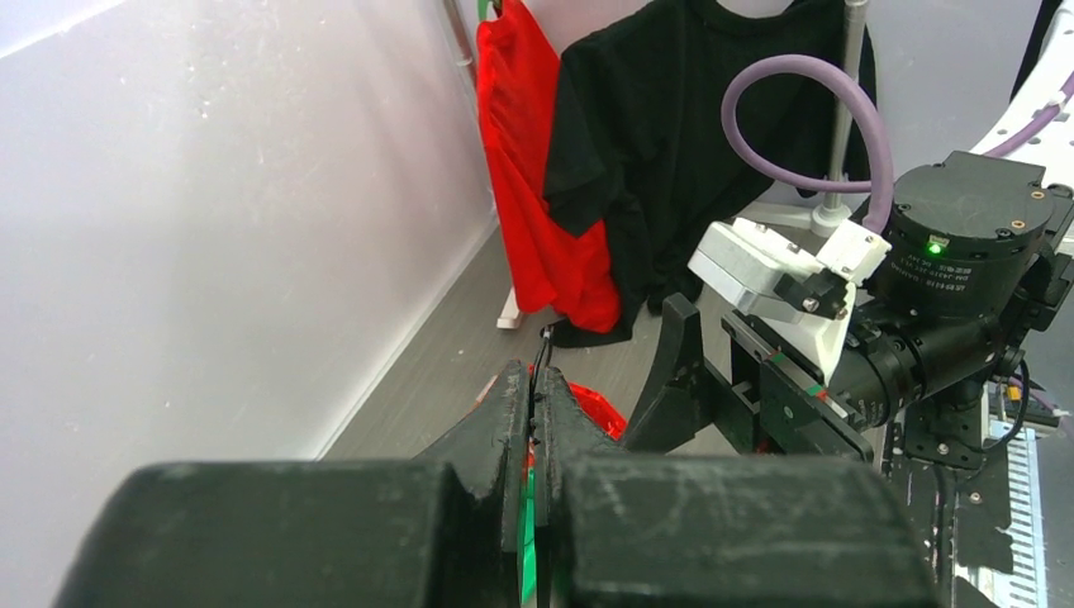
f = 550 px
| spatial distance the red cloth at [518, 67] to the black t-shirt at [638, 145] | 215 millimeters |
